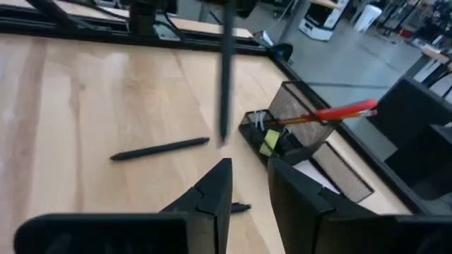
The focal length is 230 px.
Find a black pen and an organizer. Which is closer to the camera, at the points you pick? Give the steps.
Black pen: at (123, 156), depth: about 29.6 cm
Organizer: at (301, 145), depth: about 37.8 cm
Depths: 29.6 < 37.8
Closer: black pen
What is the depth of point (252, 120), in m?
0.395
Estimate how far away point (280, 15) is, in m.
4.027
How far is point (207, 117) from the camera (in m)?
0.411
